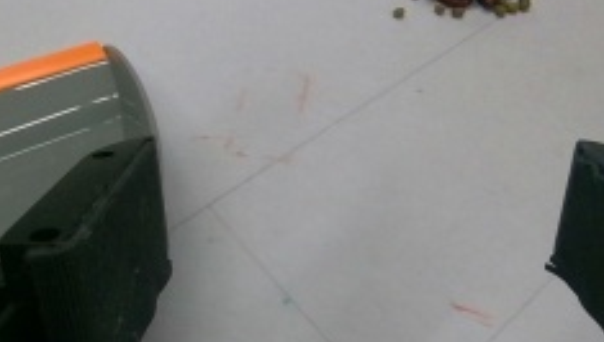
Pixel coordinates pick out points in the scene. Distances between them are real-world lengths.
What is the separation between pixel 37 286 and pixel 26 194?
0.412ft

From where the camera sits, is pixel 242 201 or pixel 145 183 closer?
pixel 145 183

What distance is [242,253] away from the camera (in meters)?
0.177

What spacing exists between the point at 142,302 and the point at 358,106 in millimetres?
136

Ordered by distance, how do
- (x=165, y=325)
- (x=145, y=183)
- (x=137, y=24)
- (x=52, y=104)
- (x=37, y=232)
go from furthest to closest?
1. (x=137, y=24)
2. (x=52, y=104)
3. (x=165, y=325)
4. (x=145, y=183)
5. (x=37, y=232)

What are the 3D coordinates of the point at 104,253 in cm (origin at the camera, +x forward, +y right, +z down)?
(8.2, -2.9, 1.2)

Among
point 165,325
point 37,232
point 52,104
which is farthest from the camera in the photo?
point 52,104

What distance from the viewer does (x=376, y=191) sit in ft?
0.630

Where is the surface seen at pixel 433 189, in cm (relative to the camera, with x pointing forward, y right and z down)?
(19.4, 4.6, 0.6)

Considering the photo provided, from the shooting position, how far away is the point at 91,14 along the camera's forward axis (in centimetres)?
23.5

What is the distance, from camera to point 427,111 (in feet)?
0.701

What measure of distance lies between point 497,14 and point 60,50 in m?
0.180

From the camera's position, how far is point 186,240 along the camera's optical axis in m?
0.179

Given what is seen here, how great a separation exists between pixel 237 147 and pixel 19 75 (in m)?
0.086

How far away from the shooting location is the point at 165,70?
219 mm

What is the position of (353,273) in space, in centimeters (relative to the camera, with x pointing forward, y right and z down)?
(17.4, 1.6, 3.3)

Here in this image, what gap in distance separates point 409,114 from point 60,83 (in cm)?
13.0

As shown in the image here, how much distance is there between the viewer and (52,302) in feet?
0.242

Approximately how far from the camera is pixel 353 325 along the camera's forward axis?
6.47 inches

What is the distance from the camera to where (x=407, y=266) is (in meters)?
0.176

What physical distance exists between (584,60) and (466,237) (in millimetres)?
107

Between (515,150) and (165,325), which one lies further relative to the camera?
(515,150)

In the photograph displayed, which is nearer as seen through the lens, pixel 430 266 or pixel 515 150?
pixel 430 266
